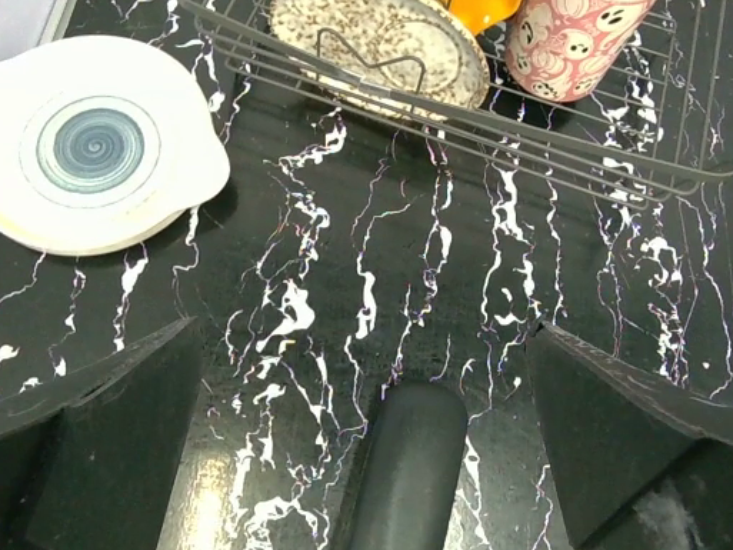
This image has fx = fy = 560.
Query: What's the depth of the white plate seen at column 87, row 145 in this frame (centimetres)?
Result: Its depth is about 43.5 cm.
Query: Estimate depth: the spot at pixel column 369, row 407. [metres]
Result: About 0.404 m from the camera.
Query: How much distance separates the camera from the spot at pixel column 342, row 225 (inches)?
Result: That's 17.5 in.
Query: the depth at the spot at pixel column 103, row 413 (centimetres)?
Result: Close to 9.4 cm.
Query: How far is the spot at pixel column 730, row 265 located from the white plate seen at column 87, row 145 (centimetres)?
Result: About 53.6 cm apart.
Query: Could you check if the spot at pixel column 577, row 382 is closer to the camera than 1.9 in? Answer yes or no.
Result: no
